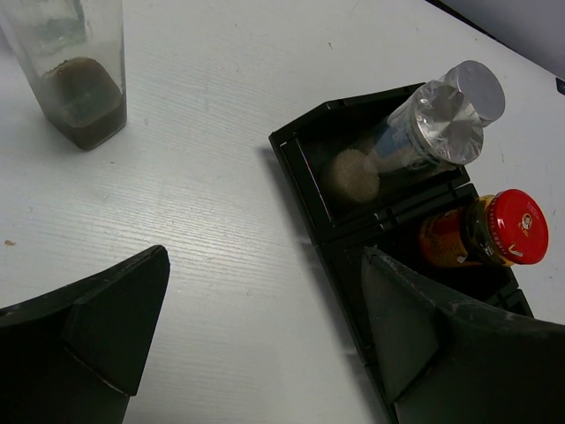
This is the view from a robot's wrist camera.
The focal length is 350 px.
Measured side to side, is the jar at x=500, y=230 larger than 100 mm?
no

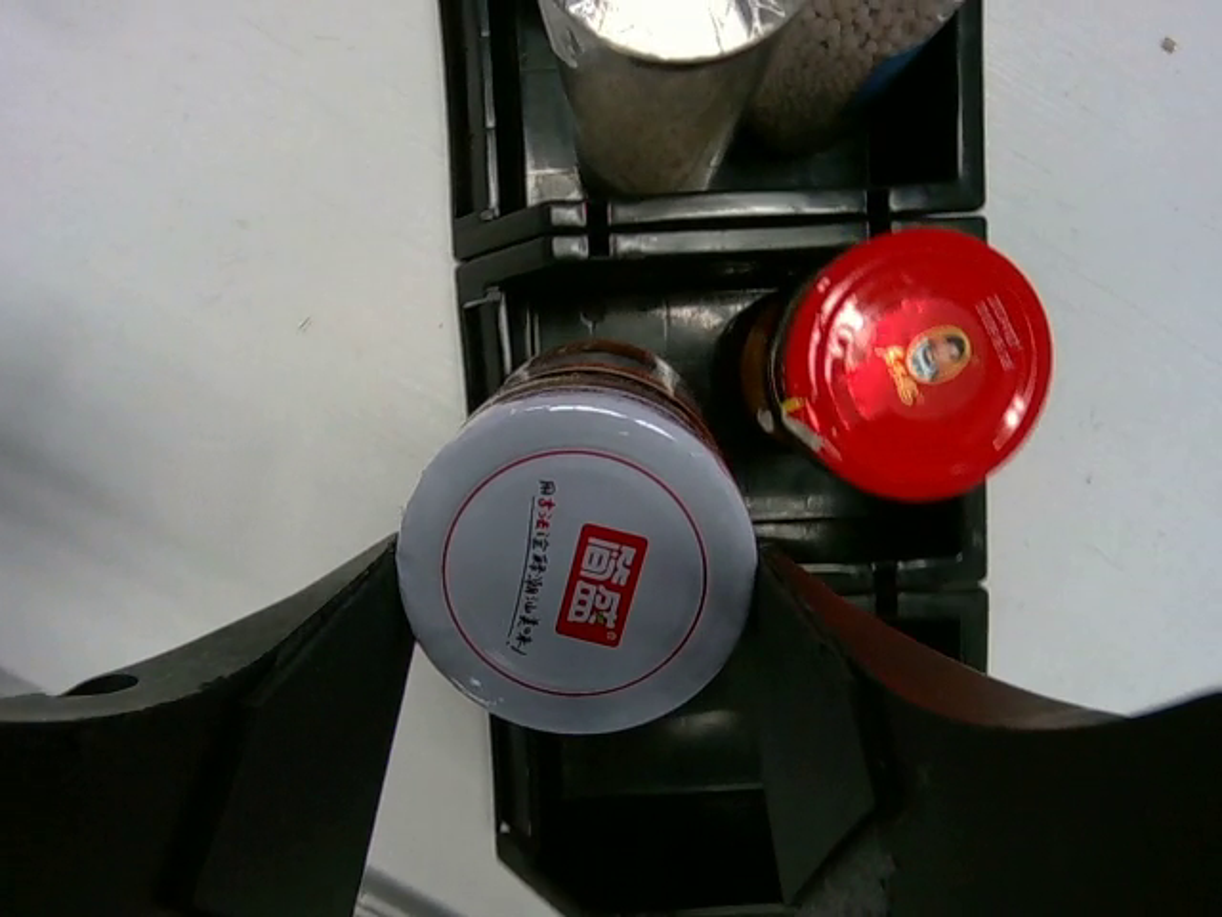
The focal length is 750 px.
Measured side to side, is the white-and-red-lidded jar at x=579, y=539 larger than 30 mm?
yes

